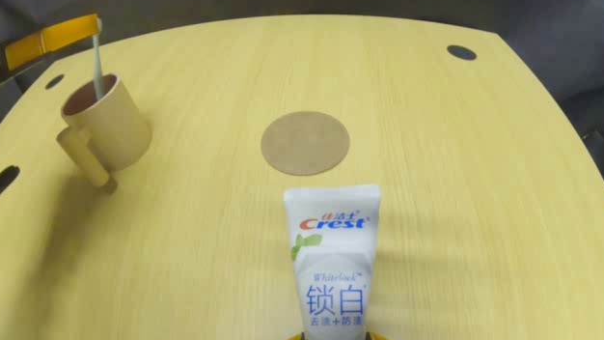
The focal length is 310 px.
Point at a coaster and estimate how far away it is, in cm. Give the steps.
Pixel: (305, 142)
Edge pixels: (260, 143), (350, 143)
Span in the image = 350 - 260 = 90 px
Real span ≈ 9.2 cm
Depth = focal length · real span / span in the image = 310 · 9.2 / 90 = 31.7 cm
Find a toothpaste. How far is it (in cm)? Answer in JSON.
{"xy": [333, 270], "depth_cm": 12.3}
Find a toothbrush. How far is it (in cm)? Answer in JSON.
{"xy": [97, 68], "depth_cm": 20.4}
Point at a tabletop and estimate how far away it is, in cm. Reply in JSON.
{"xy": [455, 233], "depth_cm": 26.0}
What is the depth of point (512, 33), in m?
0.482
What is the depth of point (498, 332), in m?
0.209
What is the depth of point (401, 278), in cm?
23.5
